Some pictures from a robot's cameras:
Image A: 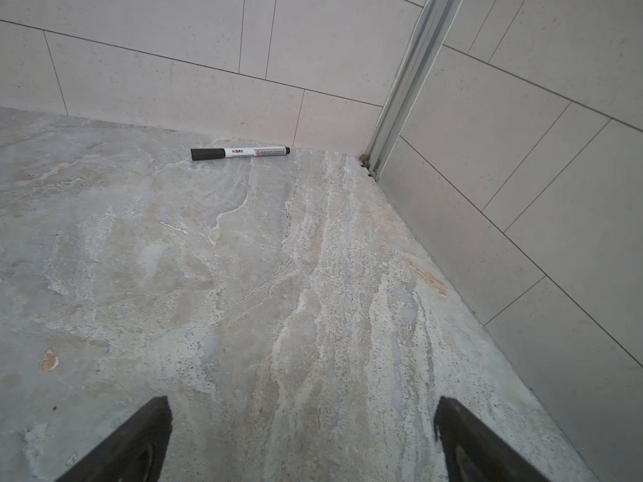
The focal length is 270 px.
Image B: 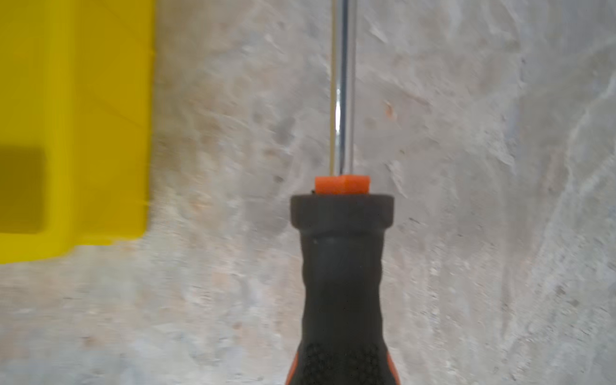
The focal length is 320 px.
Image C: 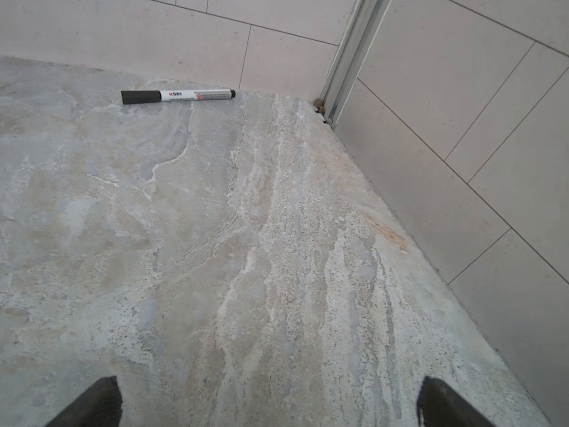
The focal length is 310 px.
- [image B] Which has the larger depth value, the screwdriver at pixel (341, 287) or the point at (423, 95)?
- the point at (423, 95)
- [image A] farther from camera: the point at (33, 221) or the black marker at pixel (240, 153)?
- the black marker at pixel (240, 153)
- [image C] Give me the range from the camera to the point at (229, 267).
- about 8.8 inches
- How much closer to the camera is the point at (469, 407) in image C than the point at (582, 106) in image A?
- 7.7 inches
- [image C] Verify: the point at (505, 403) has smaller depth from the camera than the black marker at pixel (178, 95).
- yes
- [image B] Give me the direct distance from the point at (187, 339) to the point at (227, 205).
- about 3.4 inches
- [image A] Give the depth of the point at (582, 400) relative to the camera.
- about 10.0 inches
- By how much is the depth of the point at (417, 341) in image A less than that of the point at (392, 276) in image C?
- 1.4 inches
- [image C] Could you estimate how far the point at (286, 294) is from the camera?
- about 8.7 inches
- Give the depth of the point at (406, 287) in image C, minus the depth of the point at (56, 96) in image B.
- 4.3 inches
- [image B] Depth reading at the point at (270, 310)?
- about 8.3 inches
